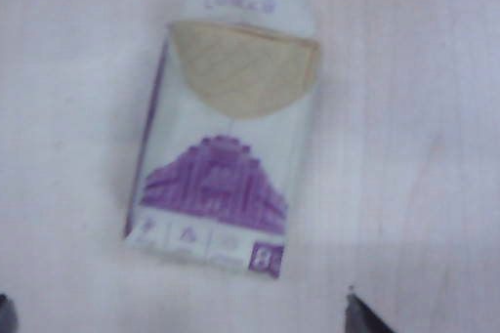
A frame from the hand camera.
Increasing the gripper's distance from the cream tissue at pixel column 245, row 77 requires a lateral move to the left.
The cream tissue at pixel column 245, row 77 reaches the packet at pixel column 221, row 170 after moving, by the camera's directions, 1cm to the left, 3cm down and 0cm back.
